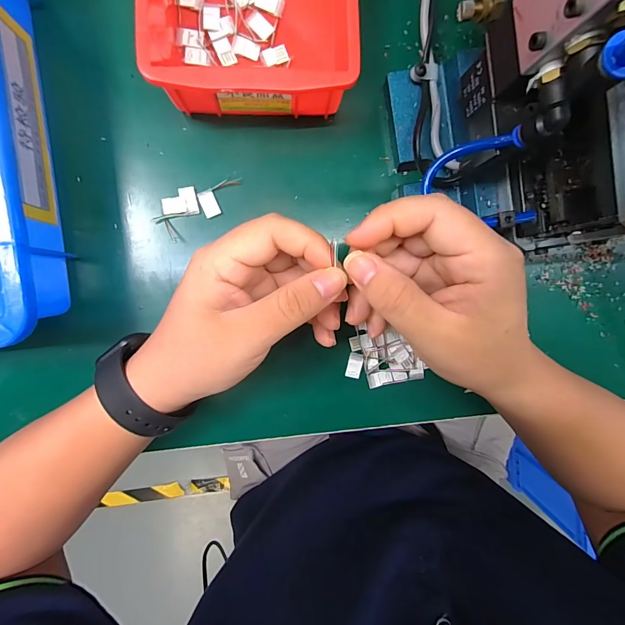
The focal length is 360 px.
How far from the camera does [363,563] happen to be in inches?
10.47

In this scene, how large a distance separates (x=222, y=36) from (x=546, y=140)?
23.5 centimetres

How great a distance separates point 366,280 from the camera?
182mm

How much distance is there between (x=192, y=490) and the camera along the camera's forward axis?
3.279 feet

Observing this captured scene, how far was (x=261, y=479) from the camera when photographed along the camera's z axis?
48.9cm

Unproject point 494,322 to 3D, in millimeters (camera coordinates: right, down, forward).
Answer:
(88, 5, 175)

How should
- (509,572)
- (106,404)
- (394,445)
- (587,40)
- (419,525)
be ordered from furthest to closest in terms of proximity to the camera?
(394,445) → (419,525) → (509,572) → (106,404) → (587,40)

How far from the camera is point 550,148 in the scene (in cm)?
22.2

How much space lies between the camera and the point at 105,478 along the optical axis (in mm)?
246

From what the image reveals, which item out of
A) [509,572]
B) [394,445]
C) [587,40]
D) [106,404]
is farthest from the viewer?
[394,445]

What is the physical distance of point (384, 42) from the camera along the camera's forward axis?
0.280m

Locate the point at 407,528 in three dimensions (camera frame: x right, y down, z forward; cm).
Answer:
(7.9, 17.9, 30.0)

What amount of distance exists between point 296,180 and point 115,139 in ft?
0.455

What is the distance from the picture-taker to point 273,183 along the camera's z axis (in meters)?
0.283

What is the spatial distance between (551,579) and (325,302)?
0.254 meters

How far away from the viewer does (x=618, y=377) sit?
12.29 inches

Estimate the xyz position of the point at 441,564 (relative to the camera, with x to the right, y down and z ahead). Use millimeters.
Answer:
(96, 187, 268)

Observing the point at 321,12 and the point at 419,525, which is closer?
the point at 321,12

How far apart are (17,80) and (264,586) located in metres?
0.376

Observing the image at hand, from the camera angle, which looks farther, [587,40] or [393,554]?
[393,554]

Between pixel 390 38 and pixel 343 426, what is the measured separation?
31.0 cm

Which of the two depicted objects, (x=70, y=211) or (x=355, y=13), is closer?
(x=355, y=13)

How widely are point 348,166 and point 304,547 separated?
0.301m
